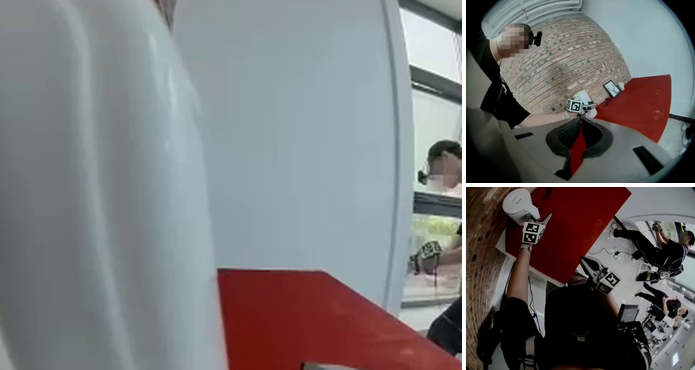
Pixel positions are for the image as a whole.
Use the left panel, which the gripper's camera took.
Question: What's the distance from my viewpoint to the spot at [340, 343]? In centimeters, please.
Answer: 37.0 centimeters.

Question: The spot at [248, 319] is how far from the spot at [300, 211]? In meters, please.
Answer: 0.644 meters.

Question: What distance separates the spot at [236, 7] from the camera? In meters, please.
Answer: 1.131 meters.

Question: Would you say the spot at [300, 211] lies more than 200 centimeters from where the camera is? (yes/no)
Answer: No.

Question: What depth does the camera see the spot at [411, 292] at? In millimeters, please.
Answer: 1352 millimeters.

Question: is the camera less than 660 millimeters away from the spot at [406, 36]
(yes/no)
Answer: No.

